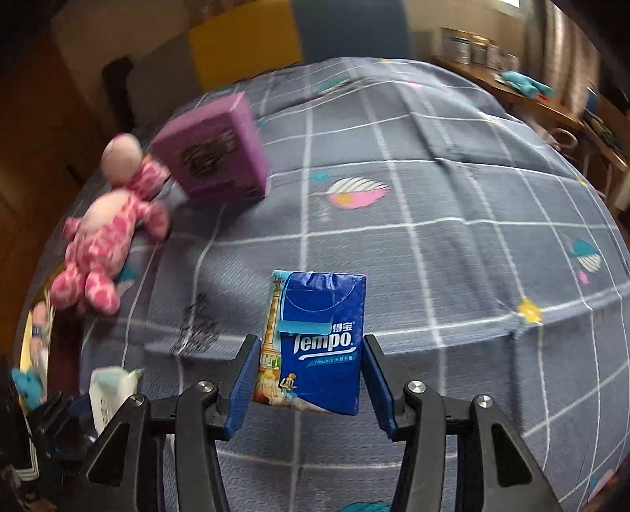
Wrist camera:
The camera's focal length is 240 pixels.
Input: Leaving out the nearer of the pink giraffe plush at (106,228) and the blue tissue pack at (309,368) to the camera, is the blue tissue pack at (309,368) the one left?
Output: no
Input: Suppose a radar at the camera lens pinged once. Would the echo off the blue tissue pack at (309,368) arrive after the echo off the pink giraffe plush at (106,228)?
Output: no
Input: Suppose each object is pasted where the other one was. Is the pink giraffe plush at (106,228) now to the left or right of the blue tissue pack at (309,368)?
Output: right
Input: Which horizontal direction in the camera image points from the blue tissue pack at (309,368) toward the pink giraffe plush at (106,228): left or right?
Output: left
